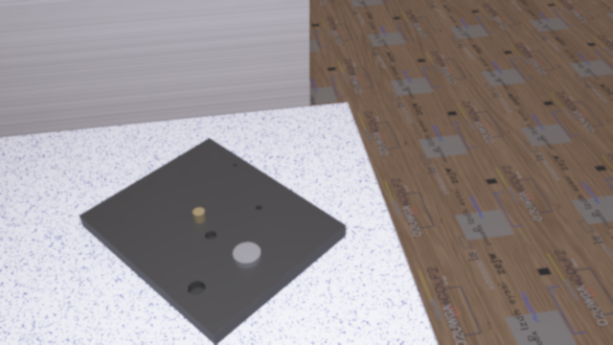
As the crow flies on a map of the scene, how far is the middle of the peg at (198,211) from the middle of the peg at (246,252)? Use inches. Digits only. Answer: 2.5
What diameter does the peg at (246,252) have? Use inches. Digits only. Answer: 0.9
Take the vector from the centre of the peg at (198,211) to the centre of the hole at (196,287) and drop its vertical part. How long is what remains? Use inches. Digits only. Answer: 3.0
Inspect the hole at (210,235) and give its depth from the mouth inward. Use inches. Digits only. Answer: 0.3
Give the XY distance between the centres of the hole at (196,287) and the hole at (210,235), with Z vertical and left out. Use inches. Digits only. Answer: 2.2
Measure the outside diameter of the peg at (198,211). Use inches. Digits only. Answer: 0.4
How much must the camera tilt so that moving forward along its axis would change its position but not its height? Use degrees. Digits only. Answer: 41
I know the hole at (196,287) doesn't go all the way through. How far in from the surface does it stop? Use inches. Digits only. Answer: 0.3
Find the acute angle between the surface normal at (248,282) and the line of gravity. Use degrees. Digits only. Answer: 0
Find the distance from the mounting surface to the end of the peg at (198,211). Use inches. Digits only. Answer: 0.4
